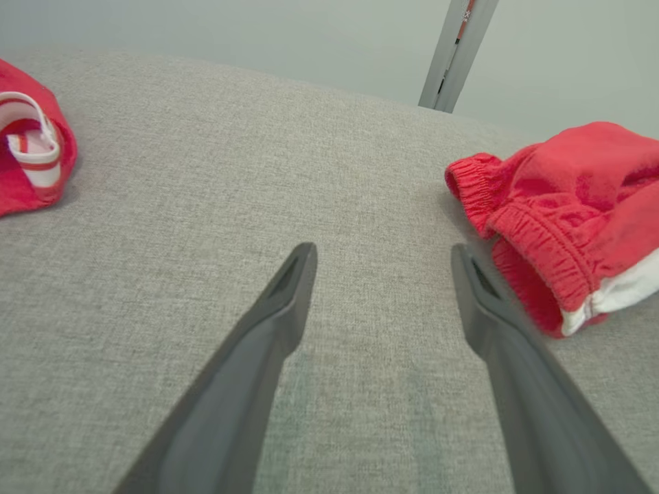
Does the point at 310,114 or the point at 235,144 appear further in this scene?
the point at 310,114

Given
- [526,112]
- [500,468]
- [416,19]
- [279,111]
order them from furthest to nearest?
[526,112]
[416,19]
[279,111]
[500,468]

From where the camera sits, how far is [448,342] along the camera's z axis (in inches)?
5.98

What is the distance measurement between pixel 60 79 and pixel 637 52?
837 mm

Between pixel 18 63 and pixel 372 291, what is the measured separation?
0.35 meters

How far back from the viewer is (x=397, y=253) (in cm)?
18.3

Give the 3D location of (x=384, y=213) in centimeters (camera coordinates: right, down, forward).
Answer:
(3.4, -2.0, 20.3)

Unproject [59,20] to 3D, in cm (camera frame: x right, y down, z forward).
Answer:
(-42.4, -35.6, 54.0)

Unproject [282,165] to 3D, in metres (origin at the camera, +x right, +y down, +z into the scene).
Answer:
(-0.030, -0.053, 0.220)

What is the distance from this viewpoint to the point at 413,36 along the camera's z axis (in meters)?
0.54

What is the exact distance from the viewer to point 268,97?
11.48 inches

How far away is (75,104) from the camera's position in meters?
0.24

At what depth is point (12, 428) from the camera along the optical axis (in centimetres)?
11.6

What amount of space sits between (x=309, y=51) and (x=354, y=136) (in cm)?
39.0

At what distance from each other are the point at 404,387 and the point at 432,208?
11.9 cm

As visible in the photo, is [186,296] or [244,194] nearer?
[186,296]

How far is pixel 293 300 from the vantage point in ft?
0.28

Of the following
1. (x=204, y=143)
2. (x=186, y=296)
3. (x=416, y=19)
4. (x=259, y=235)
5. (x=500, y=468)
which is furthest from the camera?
(x=416, y=19)

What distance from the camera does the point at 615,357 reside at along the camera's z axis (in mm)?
155

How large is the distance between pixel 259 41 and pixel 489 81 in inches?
16.33

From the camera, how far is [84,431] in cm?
11.8

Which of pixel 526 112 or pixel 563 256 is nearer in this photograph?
pixel 563 256

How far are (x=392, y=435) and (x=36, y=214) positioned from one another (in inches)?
7.44
